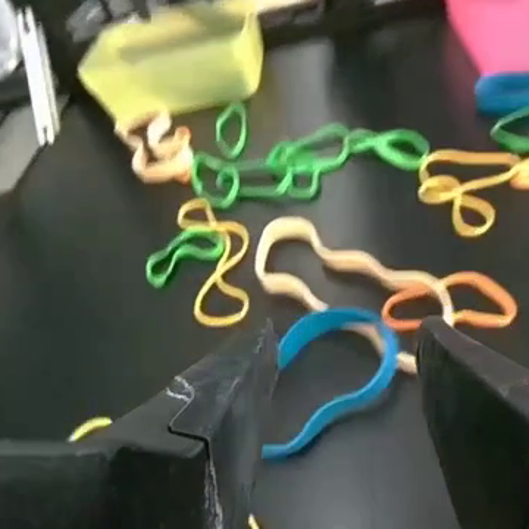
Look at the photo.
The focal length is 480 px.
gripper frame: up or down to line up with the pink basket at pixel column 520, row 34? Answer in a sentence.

In the gripper's own frame, the vertical direction toward the pink basket at pixel column 520, row 34 is up.

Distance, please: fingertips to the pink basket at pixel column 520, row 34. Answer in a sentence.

Distance from the claw tips to the pink basket at pixel column 520, row 34 is estimated at 0.382 m.

